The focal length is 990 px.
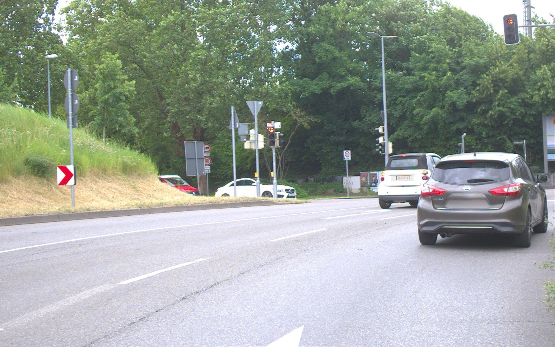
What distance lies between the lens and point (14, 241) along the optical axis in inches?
684

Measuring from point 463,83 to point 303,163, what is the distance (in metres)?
17.3

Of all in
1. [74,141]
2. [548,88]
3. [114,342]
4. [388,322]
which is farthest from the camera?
[548,88]

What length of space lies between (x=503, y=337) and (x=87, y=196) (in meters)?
22.2

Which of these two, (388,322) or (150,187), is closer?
(388,322)

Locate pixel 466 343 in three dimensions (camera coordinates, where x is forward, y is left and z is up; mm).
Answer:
(8266, -1589, -1441)

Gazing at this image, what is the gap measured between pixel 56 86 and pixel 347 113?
21.4 m

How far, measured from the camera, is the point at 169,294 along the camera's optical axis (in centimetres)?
1085

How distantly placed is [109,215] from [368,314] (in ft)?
51.9

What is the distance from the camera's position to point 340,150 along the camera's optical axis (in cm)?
6929

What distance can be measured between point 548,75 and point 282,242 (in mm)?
43138

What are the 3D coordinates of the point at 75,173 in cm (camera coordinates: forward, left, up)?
(2536, 514, -8)

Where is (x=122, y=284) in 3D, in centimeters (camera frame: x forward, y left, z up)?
(1157, 179, -133)

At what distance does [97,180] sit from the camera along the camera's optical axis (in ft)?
102

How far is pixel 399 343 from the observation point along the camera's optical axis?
823cm

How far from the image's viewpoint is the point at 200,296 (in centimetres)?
1072

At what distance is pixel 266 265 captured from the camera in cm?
1373

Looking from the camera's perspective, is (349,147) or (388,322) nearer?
(388,322)

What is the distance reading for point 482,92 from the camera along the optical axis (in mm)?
58499

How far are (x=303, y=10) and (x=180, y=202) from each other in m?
41.3

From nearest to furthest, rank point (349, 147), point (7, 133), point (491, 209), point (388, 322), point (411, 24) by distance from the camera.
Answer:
point (388, 322) < point (491, 209) < point (7, 133) < point (411, 24) < point (349, 147)

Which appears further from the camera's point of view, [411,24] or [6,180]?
[411,24]

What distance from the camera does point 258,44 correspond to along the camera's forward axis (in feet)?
241
